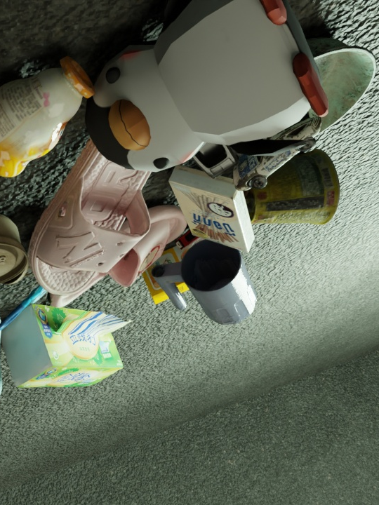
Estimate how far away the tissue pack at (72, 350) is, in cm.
98.1
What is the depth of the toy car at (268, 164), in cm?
65.0
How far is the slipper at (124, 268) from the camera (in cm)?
79.7
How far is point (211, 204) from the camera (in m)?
0.768
